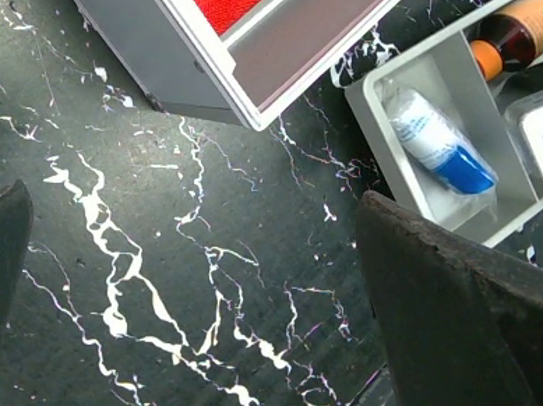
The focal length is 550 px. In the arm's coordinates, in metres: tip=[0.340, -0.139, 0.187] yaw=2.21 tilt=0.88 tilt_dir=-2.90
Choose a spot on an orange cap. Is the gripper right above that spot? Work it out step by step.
Orange cap: at (487, 56)
Where the gripper would land: (66, 144)
Error right in the image: about 0.276 m
Error up in the image: about 0.054 m
Image right, in the arm's axes = (cos(yaw), sin(yaw)) = (cos(2.21), sin(2.21)) = (-0.597, 0.803)
Image up, in the arm's axes = (-sin(yaw), cos(yaw)) = (-0.803, -0.597)
Move = error right * image right + error up * image up = 0.276 * (-0.597, 0.803) + 0.054 * (-0.803, -0.597) = (-0.208, 0.189) m
Target = tip + move = (0.340, -0.139) + (-0.208, 0.189) = (0.132, 0.050) m
Distance to move = sqrt((-0.208)^2 + 0.189^2) = 0.281 m
Lined up (within 0.02 m)? 0.281 >= 0.02, so no
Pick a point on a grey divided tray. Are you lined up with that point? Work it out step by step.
Grey divided tray: at (437, 67)
Where the gripper would land: (66, 144)
Error right in the image: about 0.264 m
Error up in the image: about 0.047 m
Image right, in the arm's axes = (cos(yaw), sin(yaw)) = (cos(2.21), sin(2.21)) = (-0.597, 0.803)
Image up, in the arm's axes = (-sin(yaw), cos(yaw)) = (-0.803, -0.597)
Move = error right * image right + error up * image up = 0.264 * (-0.597, 0.803) + 0.047 * (-0.803, -0.597) = (-0.195, 0.184) m
Target = tip + move = (0.340, -0.139) + (-0.195, 0.184) = (0.145, 0.045) m
Distance to move = sqrt((-0.195)^2 + 0.184^2) = 0.268 m
Lined up (within 0.02 m)? 0.268 >= 0.02, so no
